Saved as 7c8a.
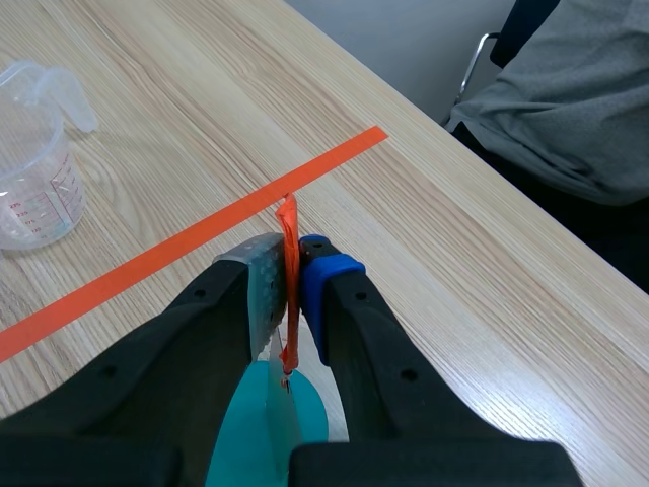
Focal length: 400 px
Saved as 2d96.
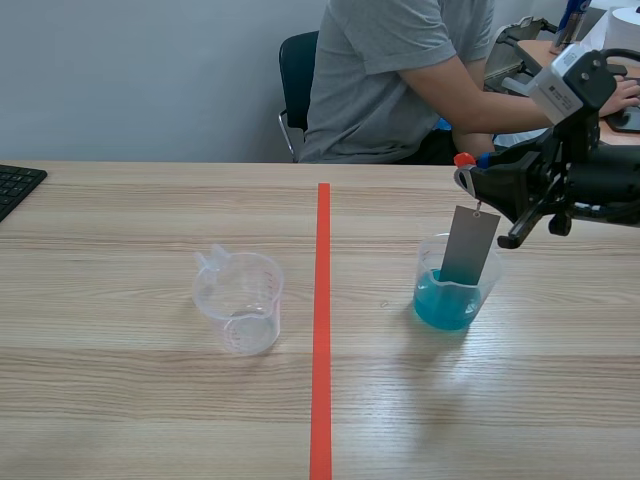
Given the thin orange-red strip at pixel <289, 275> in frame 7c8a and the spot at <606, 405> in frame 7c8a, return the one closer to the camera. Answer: The thin orange-red strip at pixel <289, 275> in frame 7c8a.
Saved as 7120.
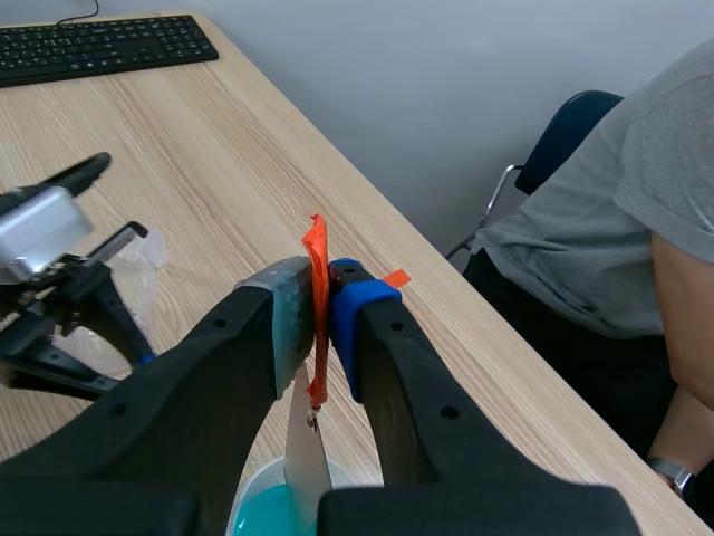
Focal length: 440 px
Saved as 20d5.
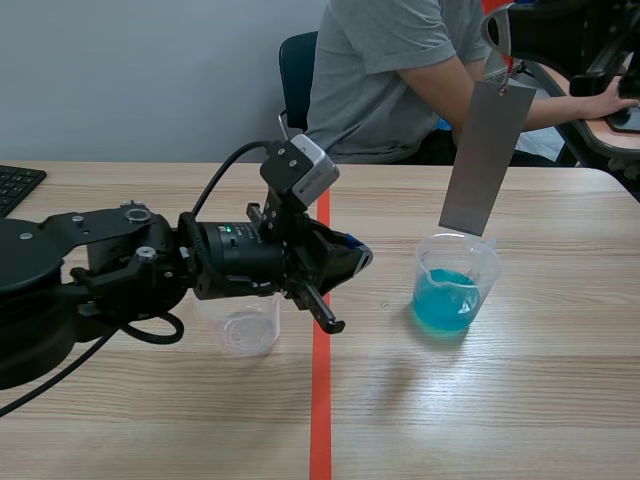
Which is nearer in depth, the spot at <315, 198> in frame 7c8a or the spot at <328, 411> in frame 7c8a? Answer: The spot at <328, 411> in frame 7c8a.
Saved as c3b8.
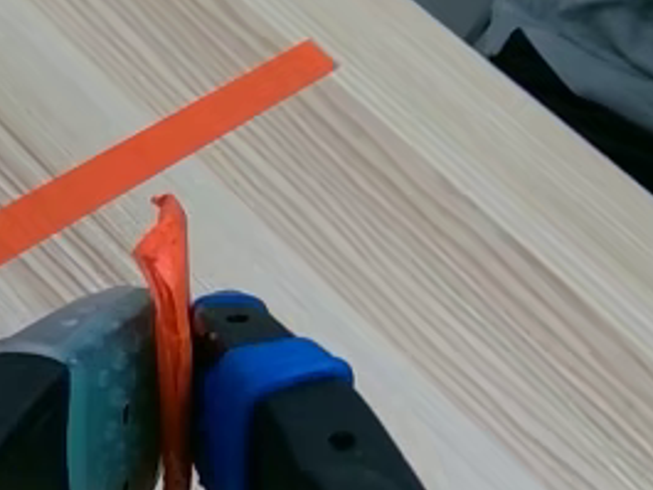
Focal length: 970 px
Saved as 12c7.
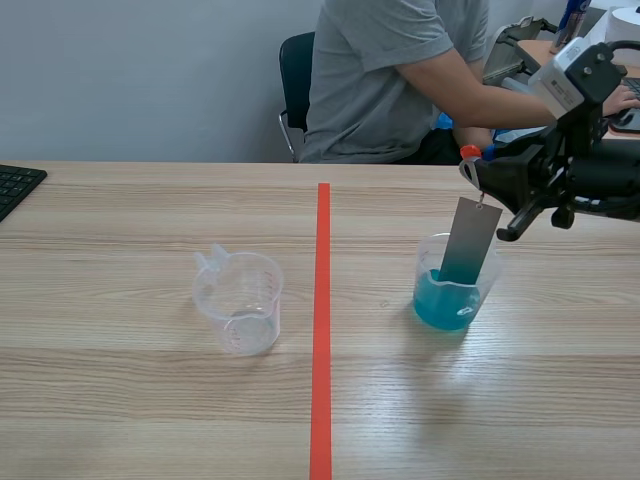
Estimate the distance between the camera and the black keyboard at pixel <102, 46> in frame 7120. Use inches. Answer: Approx. 25.2 inches.
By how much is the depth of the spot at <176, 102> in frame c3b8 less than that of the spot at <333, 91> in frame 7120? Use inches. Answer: 19.3 inches.
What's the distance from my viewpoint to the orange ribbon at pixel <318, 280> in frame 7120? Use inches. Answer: Approx. 4.7 inches.
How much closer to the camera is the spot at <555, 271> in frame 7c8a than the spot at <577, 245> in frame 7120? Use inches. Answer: 11.9 inches.
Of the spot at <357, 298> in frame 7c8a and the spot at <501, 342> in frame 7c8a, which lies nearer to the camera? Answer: The spot at <357, 298> in frame 7c8a.
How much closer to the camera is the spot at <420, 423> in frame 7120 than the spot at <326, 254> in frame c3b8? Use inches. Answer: 11.9 inches.
